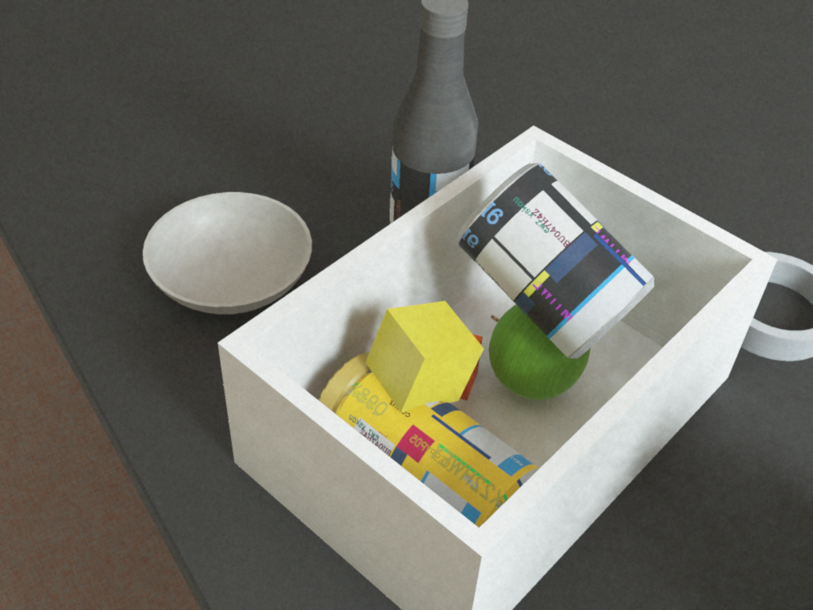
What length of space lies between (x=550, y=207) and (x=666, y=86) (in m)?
0.445

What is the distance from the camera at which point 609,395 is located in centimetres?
73.0

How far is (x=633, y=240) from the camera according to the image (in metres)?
0.727

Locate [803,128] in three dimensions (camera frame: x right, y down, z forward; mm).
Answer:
(376, -167, 968)

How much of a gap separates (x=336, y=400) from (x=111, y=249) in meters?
0.276

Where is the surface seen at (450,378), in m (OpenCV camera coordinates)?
(0.027, 0.045, 0.629)

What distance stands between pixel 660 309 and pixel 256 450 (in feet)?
1.018

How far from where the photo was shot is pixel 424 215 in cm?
67.9

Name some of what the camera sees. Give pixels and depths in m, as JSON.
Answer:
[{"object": "cube", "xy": [423, 354], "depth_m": 0.602}, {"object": "bowl", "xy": [227, 252], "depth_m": 0.814}]

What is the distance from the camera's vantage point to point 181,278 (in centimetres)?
78.8

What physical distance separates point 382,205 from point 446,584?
396 millimetres

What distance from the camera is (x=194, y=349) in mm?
748

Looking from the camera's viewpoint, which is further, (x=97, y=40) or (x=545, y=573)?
(x=97, y=40)

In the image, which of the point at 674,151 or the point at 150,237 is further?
the point at 674,151

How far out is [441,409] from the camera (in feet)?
2.076

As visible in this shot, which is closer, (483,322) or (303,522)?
(303,522)

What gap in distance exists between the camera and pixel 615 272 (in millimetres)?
619

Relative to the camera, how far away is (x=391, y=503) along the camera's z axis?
545 mm
